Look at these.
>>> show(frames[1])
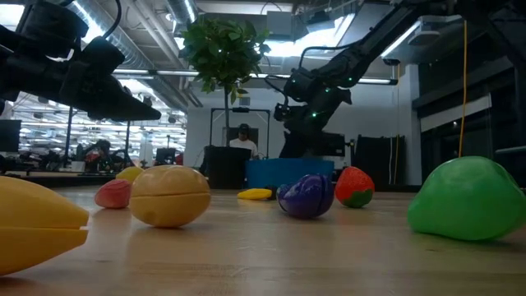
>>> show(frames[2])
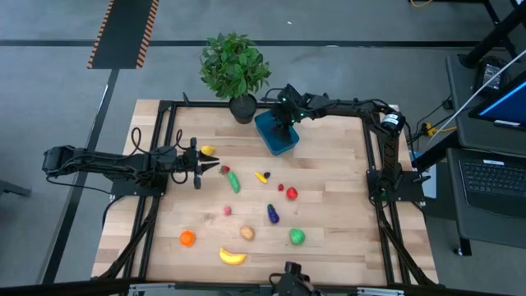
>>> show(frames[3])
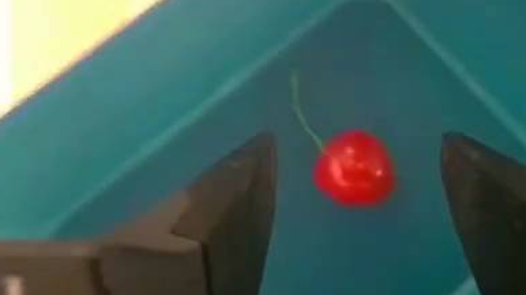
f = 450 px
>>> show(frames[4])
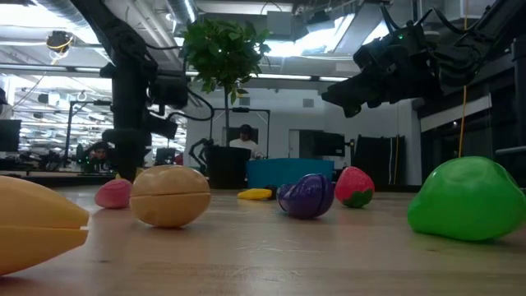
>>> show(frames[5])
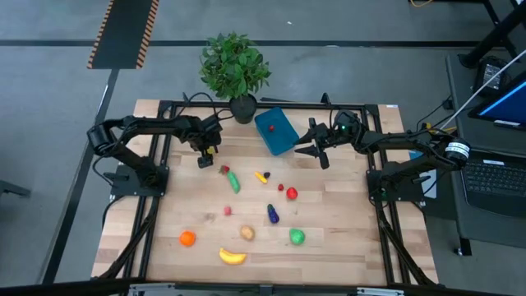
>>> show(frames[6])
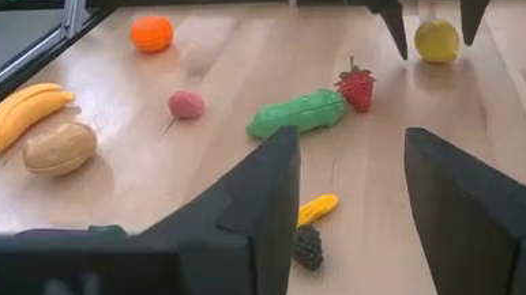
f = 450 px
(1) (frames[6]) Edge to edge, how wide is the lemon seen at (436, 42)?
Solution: Roughly 4.6 cm.
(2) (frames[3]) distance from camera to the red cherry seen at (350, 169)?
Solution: 16.0 cm from the camera.
